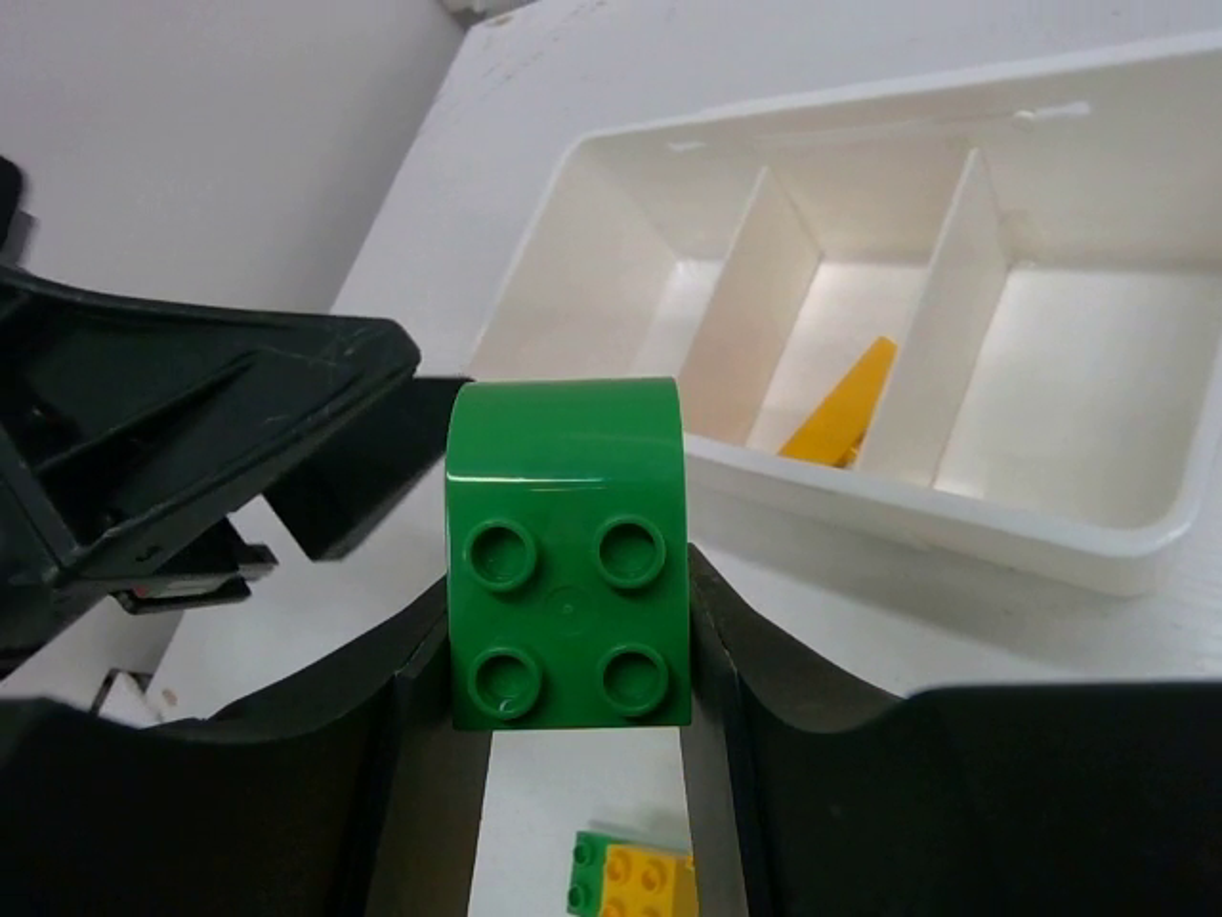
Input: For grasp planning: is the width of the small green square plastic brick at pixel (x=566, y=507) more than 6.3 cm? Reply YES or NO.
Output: NO
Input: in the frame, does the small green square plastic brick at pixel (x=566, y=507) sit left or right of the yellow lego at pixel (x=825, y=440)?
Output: Left
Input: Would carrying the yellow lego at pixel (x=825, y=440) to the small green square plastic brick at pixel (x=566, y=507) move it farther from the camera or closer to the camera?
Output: Closer
